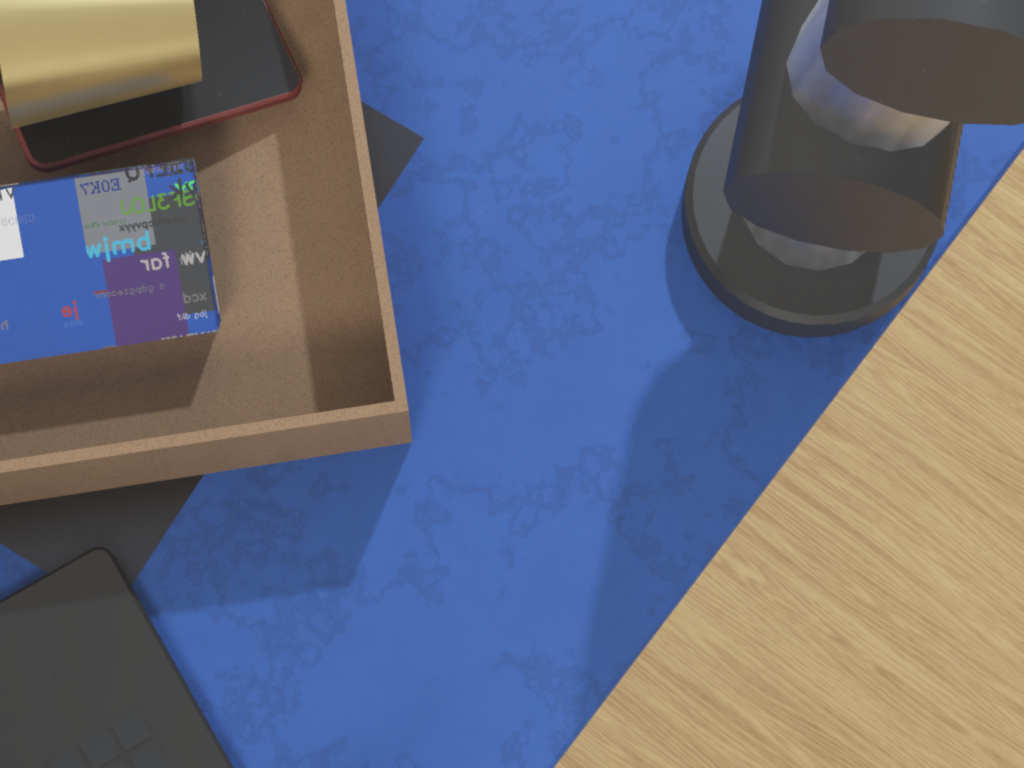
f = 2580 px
Is pixel (1021,329) nearer to the camera than pixel (199,552), or the other way round? Pixel (199,552).
Tell me the distance from the viewpoint to pixel (990,405). A rough figure will do. Roughly 214 centimeters from the viewpoint.
Give me the depth of pixel (884,340). A rough figure will do. Maybe 215 centimeters.
Pixel (942,474) closer than pixel (331,142)? Write 1 for yes and 0 for no. 0
Could you estimate how far pixel (366,206) is from the camera? A rough figure will do. Its depth is about 135 centimeters.
dist pixel (990,405) to pixel (1021,329)? A rough figure will do. It's about 7 centimeters.
Please give distance of pixel (884,340) from pixel (331,142). A rough figure will do. Looks like 83 centimeters.
